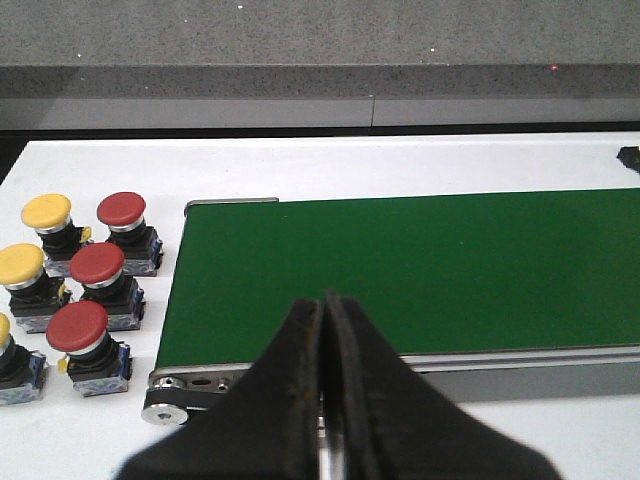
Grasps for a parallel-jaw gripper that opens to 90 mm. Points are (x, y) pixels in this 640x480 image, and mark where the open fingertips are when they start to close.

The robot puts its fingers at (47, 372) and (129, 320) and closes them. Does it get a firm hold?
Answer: Yes

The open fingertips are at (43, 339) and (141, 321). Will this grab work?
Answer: Yes

